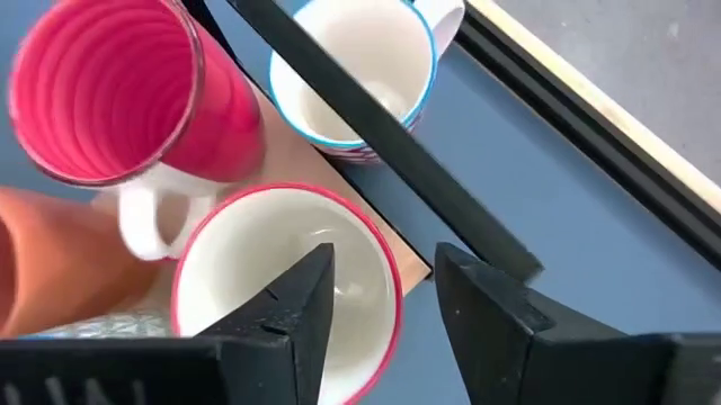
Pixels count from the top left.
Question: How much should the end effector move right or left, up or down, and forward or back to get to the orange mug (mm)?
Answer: left 152, then down 45, then forward 60

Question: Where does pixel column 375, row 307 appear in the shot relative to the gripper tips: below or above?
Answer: below

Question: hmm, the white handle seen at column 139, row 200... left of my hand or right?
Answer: left

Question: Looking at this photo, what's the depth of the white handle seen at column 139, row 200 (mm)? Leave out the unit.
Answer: 162

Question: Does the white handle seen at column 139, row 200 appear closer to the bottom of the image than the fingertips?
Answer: no

